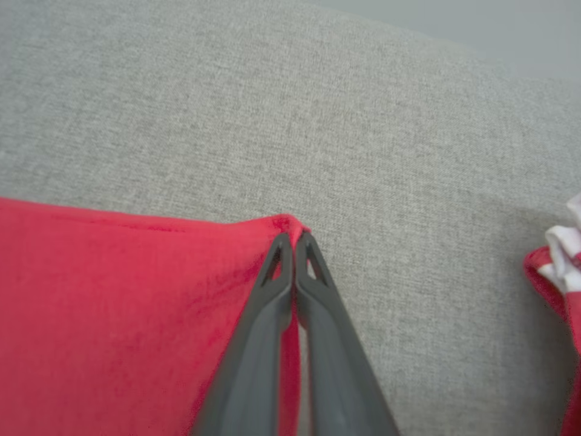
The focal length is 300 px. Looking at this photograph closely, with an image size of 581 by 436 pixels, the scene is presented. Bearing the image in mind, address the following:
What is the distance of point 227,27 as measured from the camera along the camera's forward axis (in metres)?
0.17

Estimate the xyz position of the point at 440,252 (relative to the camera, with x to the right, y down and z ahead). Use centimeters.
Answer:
(6.6, 1.5, 13.3)

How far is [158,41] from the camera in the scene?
0.492 feet

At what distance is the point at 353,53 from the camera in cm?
17.6

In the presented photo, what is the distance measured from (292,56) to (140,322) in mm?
151

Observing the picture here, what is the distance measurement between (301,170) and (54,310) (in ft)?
0.35

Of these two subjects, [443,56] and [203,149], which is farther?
[443,56]

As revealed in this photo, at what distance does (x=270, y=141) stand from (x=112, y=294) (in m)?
0.09

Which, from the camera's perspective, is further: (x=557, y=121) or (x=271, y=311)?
(x=557, y=121)

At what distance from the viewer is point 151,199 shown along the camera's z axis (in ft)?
0.38

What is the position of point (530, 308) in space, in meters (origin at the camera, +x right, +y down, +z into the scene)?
(0.106, 0.040, 0.132)

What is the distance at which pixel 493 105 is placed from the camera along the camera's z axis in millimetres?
181

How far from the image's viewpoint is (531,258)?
0.403 ft

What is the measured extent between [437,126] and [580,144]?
105mm

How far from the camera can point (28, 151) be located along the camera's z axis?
113mm

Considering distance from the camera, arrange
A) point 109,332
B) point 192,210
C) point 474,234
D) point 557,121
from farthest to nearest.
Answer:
1. point 557,121
2. point 474,234
3. point 192,210
4. point 109,332

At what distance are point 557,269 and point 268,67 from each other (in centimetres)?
15.6

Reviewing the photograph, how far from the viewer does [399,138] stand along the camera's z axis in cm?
15.3

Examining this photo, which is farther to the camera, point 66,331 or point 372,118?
point 372,118

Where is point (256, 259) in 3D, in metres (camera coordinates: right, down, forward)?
(-0.013, 0.015, 0.111)

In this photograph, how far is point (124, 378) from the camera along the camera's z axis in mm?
91

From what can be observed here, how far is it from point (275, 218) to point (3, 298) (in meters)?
0.10

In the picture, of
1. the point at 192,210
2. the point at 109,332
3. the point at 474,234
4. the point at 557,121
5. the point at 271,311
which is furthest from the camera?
the point at 557,121
